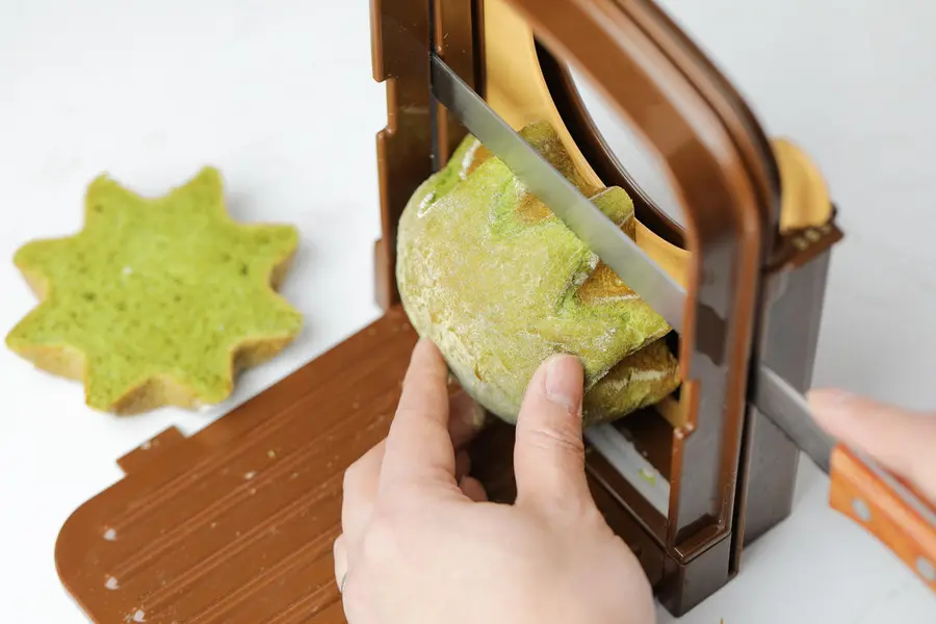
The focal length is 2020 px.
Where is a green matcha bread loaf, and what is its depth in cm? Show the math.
Pixel: (525, 287)
Endpoints: (421, 185), (650, 404)
Size in pixels = √((650 - 421)² + (404 - 185)²) = 317 px
Actual size ≈ 11.0 cm
Depth = focal length · actual size / size in pixels = 2020 · 11.0 / 317 = 70.1 cm
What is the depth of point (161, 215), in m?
0.815
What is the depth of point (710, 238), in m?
0.583
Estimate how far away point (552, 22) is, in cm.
59.7
